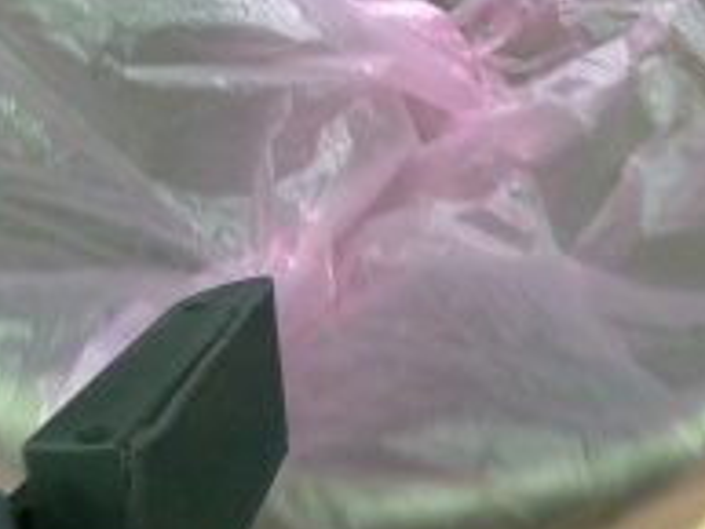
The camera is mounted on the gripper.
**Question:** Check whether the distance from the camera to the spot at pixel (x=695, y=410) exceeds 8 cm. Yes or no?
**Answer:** yes

